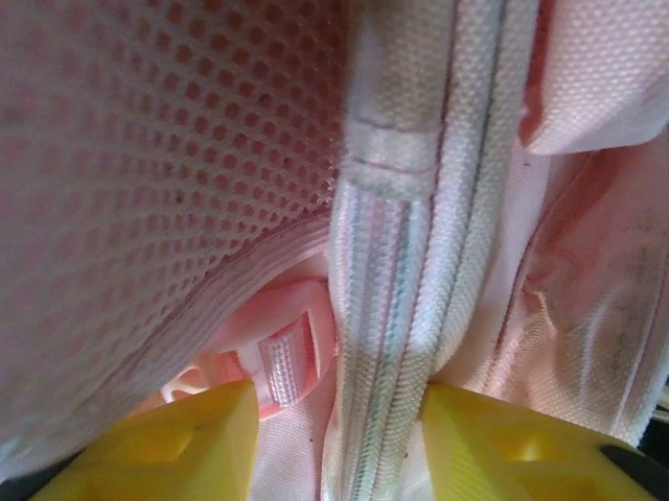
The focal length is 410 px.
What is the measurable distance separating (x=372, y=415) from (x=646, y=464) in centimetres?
4.7

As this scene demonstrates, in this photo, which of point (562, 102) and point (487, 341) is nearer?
point (562, 102)

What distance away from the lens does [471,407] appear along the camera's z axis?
8.0 centimetres

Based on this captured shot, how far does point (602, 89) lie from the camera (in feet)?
0.219

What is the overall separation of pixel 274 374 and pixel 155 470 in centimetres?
4.5

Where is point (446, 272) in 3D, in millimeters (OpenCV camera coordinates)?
(21, 4, 76)

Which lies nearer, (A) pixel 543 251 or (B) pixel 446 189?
(B) pixel 446 189

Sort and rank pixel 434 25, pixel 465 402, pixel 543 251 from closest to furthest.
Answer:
1. pixel 434 25
2. pixel 465 402
3. pixel 543 251

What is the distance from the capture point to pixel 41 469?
0.206ft

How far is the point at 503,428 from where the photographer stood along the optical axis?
73mm

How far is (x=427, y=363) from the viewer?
0.085 meters

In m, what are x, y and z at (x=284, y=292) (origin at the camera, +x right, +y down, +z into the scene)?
(-0.012, 0.010, 0.107)

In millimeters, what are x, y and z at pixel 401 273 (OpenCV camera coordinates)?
(13, 4, 76)

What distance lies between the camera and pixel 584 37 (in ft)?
0.205

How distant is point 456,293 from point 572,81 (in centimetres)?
4.1

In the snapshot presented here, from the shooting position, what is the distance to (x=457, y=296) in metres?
0.079

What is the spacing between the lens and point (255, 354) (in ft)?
0.351

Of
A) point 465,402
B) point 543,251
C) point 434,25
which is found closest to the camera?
point 434,25

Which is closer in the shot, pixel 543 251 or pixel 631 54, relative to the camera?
pixel 631 54

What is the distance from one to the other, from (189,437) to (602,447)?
70 millimetres

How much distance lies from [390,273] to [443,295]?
0.011 m

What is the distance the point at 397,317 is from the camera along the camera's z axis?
0.259 feet

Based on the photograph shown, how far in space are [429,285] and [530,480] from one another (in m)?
0.034
